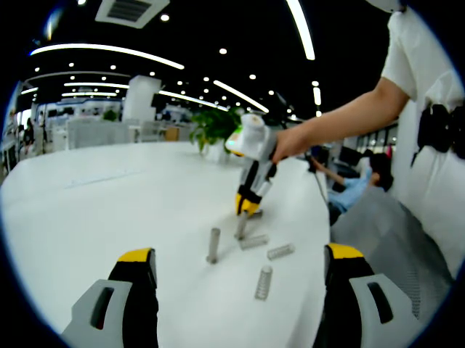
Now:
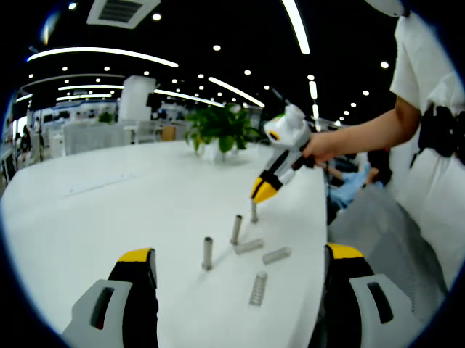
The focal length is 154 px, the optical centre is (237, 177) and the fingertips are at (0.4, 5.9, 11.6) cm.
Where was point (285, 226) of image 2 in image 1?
[289, 223]
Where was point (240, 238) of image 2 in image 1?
[245, 233]
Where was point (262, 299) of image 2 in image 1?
[268, 293]
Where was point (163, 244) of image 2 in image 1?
[165, 240]
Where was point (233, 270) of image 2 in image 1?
[238, 265]
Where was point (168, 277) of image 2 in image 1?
[171, 270]
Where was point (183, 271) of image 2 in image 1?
[187, 264]
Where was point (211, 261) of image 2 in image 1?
[217, 254]
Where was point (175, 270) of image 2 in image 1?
[179, 263]
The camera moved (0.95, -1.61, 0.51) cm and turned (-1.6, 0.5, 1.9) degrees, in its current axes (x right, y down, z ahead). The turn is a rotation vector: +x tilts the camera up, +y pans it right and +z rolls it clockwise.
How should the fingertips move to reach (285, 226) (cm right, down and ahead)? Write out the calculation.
Match in image 1: (289, 223)
Lens distortion: small
Without the rotation = (289, 223) rotated by (1.6, -0.5, -1.9) degrees = (289, 217)
Shift in y = 217 - 226 = -9 px, too small to triangulate
Estimated depth ≈ 33.1 cm
Right of the camera ≈ 11.0 cm
Down from the camera ≈ 11.3 cm
Offset = (right, down, depth) - fingertips = (11.0, 11.3, 33.1) - (0.4, 5.9, 11.6) = (10.6, 5.4, 21.5) cm
Between the fingers? no
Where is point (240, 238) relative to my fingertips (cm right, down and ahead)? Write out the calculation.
Match in image 1: (245, 233)
Lens distortion: small
Without the rotation = (245, 233) rotated by (1.6, -0.5, -1.9) degrees = (245, 228)
Shift in y = 228 - 238 = -10 px
Pixels from centre = 228 - 177 = 51 px
Depth = (focal length * move down - pixels from centre * move ahead) / shift = (154 * (-1.61) - 51 * 0.51) / (-10) = (-247.94 - 26.01) / (-10) = -273.95 / (-10) = 27.4 cm
Right of the camera ≈ 0.5 cm
Down from the camera ≈ 11.4 cm
Offset = (right, down, depth) - fingertips = (0.5, 11.4, 27.4) - (0.4, 5.9, 11.6) = (0.1, 5.5, 15.8) cm
Between the fingers? no
